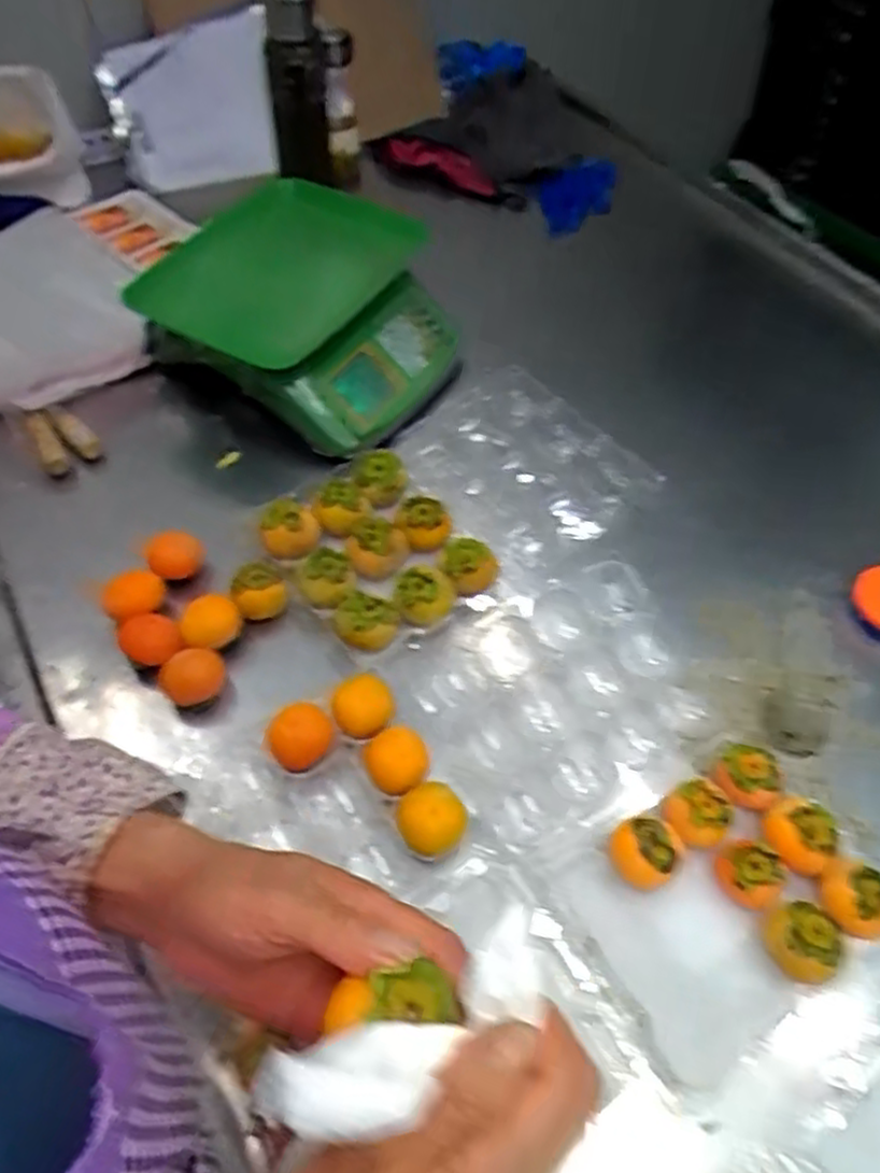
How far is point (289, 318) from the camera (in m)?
0.789
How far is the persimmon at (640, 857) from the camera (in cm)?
56.4
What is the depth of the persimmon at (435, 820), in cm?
56.2
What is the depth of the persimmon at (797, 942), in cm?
53.0
